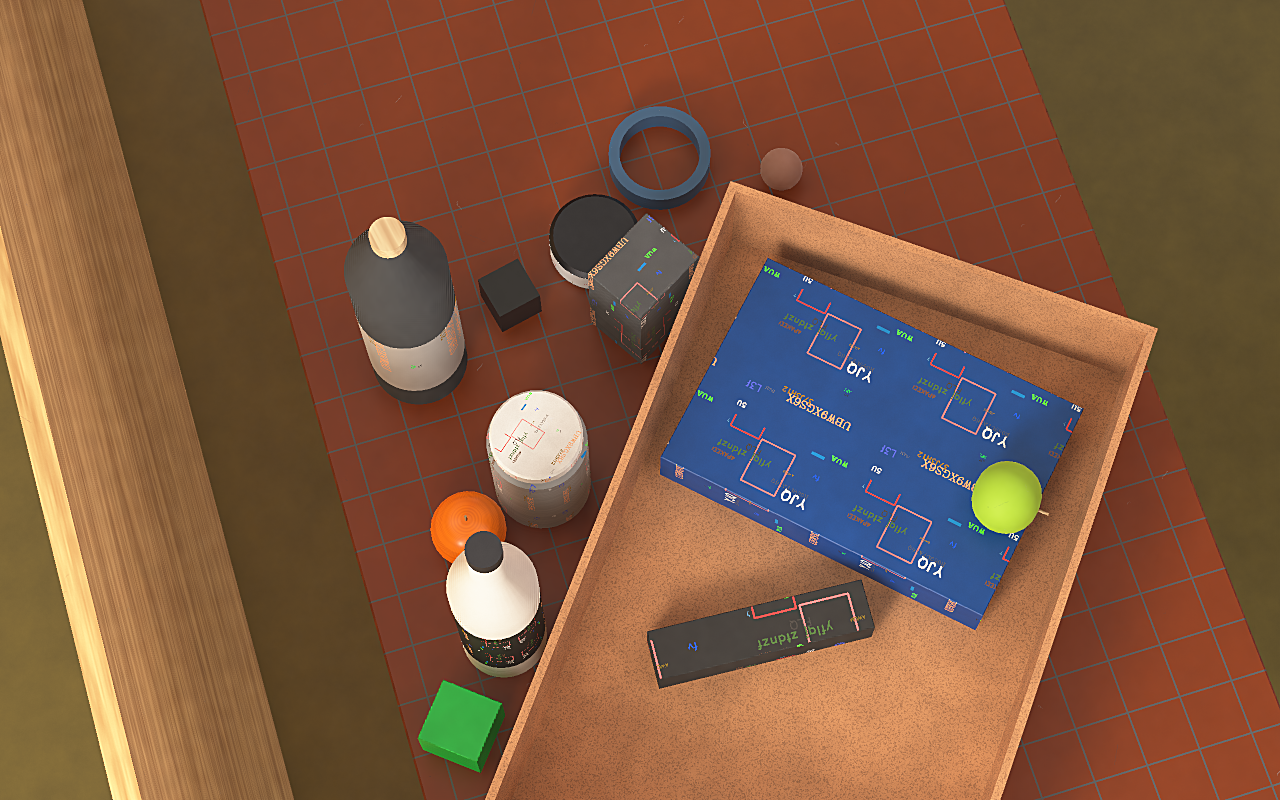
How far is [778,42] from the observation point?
97.16 inches

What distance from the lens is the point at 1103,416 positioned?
7.692ft

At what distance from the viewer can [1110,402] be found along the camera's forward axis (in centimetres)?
234.9

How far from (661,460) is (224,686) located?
25.69 inches

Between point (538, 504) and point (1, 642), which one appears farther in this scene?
point (1, 642)

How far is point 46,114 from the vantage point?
258.3 cm

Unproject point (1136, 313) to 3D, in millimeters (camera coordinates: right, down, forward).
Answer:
(641, -112, 3298)

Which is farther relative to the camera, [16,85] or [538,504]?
[16,85]

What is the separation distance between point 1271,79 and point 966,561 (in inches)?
55.20

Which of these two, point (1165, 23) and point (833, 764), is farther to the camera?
point (1165, 23)

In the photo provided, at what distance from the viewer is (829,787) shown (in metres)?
2.239

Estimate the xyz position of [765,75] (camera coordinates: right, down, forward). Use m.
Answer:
(0.121, -0.312, 2.457)

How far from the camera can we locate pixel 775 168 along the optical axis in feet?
7.828

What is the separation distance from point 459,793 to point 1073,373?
68.0 centimetres

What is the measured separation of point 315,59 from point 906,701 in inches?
32.87

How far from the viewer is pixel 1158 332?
329.0 centimetres

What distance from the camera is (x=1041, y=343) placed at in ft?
7.732
